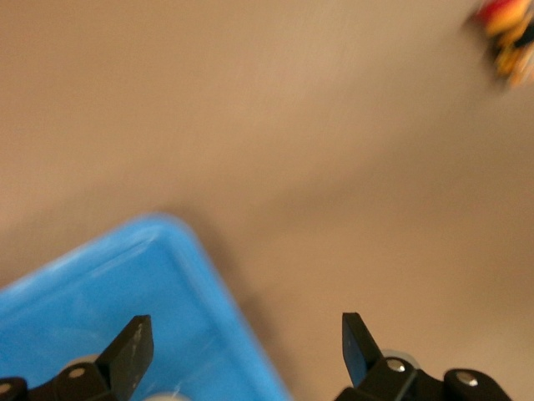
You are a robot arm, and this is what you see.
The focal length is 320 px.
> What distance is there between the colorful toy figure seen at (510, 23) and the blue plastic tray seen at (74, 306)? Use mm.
~451mm
